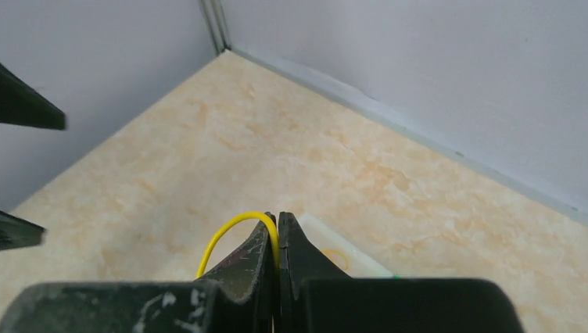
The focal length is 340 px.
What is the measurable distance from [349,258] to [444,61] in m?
0.300

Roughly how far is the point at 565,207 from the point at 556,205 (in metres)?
0.011

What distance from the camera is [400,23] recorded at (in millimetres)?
470

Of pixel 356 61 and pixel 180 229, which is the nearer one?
pixel 180 229

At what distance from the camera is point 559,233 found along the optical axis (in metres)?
0.443

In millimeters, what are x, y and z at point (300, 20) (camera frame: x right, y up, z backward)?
(11, 253, -589)

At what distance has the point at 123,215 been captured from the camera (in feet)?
1.671

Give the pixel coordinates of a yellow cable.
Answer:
(248,216)

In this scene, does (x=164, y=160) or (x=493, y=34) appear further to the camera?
(x=164, y=160)

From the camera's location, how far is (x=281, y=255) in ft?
0.322

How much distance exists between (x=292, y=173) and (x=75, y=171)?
373 mm

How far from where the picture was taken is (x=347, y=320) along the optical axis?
0.031 meters

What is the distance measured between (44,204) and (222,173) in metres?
0.291

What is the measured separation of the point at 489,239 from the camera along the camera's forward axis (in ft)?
1.461

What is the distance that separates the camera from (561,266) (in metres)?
0.419

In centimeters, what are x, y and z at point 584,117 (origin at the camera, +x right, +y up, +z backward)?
(33.8, 5.7, -39.6)

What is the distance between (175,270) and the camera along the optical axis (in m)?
0.454

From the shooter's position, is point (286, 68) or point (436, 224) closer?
point (436, 224)
